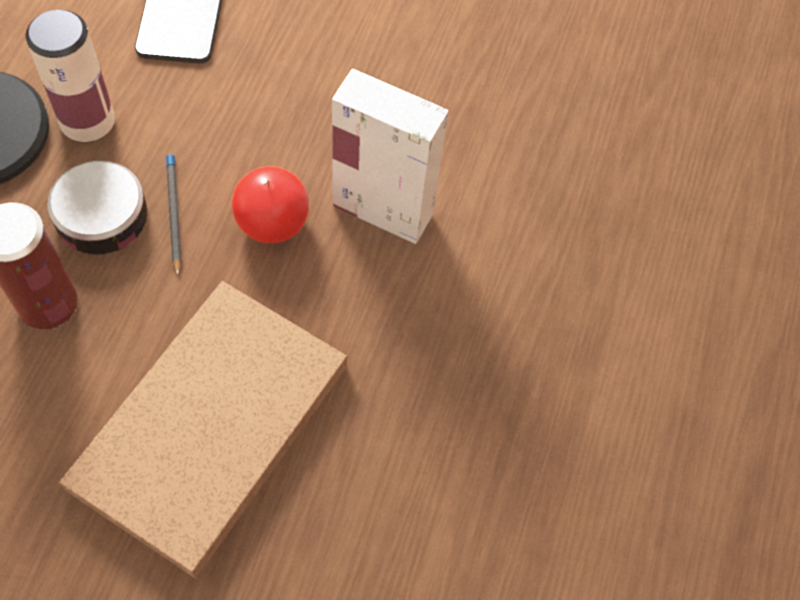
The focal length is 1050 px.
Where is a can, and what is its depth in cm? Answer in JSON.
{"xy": [71, 74], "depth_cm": 92.7}
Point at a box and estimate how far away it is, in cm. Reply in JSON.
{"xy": [205, 428], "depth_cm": 87.2}
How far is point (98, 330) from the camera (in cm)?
93.3
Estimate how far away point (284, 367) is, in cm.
90.0
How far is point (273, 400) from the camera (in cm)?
88.6
